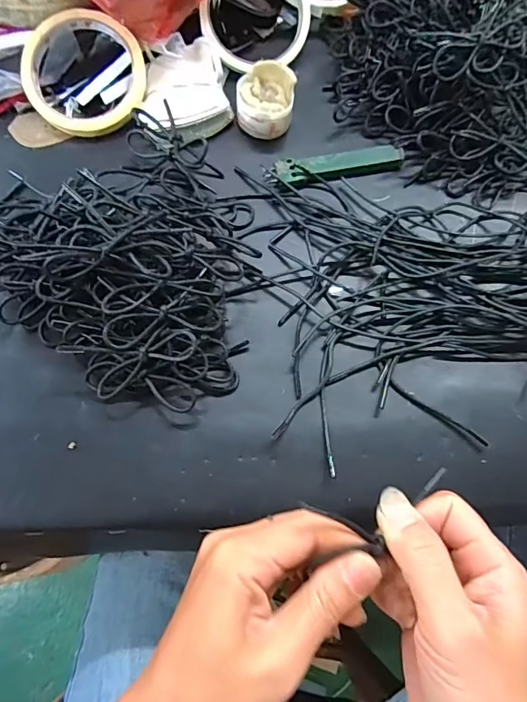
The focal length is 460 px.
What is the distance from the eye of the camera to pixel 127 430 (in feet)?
0.951

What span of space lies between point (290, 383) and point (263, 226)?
125mm

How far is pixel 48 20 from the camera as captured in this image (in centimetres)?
35.7

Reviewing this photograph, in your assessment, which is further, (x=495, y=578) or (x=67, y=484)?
(x=67, y=484)

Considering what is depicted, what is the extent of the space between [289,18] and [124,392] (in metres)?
0.367

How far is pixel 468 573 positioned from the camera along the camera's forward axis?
20.0cm

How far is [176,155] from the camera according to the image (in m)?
0.338

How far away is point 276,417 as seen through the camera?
294 millimetres

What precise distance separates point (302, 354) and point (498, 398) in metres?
0.133

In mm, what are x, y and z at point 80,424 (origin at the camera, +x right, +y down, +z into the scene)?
(-115, 46, 289)

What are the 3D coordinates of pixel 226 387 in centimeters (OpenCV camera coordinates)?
(-2.4, 2.4, 30.2)

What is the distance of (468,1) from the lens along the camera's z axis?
371 mm

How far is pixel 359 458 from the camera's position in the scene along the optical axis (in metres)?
0.290

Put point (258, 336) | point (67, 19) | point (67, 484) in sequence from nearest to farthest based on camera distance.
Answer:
point (67, 484) < point (258, 336) < point (67, 19)

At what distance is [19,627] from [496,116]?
1080 mm

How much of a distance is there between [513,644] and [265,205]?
0.307 m

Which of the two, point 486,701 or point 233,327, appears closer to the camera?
point 486,701

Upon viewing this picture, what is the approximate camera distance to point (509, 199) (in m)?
0.368

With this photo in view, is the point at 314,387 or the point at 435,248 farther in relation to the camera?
the point at 435,248

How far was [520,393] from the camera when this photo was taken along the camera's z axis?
31.4cm

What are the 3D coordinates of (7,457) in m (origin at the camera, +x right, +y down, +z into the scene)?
(-0.155, 0.065, 0.280)

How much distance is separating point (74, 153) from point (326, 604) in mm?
363

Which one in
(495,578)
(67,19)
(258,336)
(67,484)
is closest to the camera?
(495,578)
